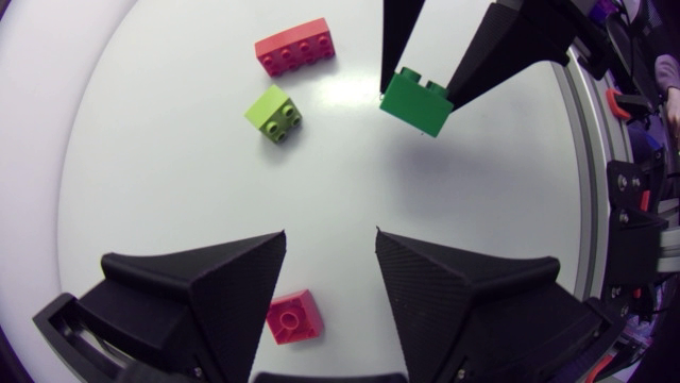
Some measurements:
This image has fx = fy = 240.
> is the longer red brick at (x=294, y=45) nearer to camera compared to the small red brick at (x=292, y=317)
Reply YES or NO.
NO
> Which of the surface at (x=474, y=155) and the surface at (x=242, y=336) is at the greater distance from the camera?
surface at (x=474, y=155)
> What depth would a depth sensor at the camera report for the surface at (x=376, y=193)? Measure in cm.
16.5
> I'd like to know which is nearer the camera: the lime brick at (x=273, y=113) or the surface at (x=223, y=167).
lime brick at (x=273, y=113)
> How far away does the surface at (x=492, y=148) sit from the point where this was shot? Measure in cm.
15.5
